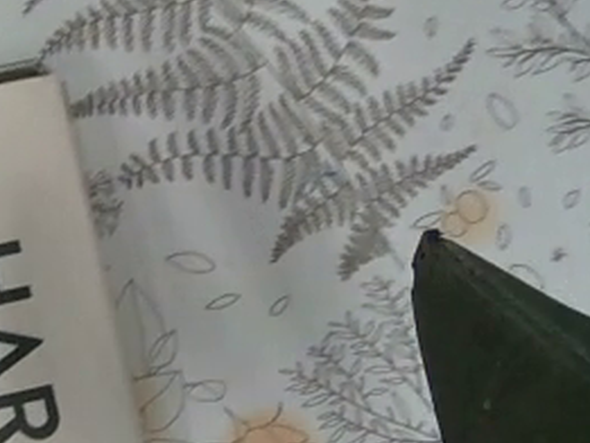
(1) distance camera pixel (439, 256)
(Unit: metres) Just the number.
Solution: 0.143
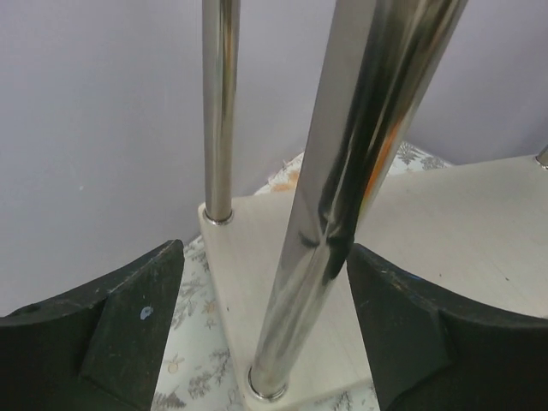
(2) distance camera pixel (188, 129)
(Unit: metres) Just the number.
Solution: 0.307
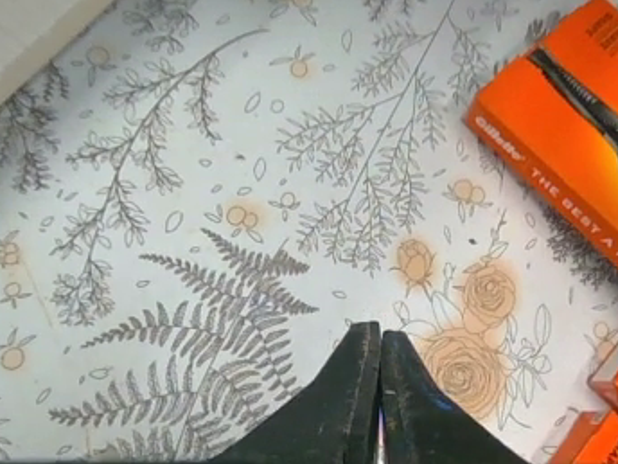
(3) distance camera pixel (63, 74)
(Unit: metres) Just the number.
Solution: 0.321
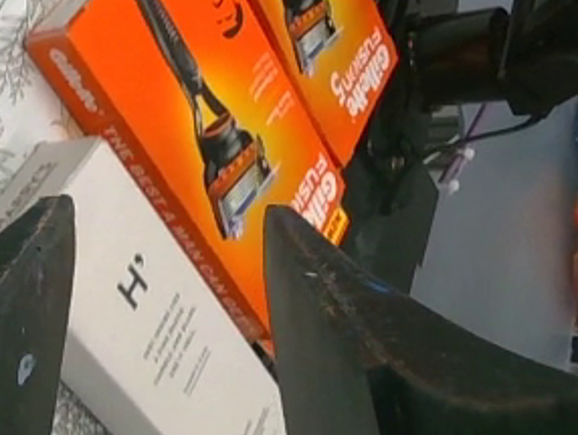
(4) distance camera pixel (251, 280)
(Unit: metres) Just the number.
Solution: 0.353
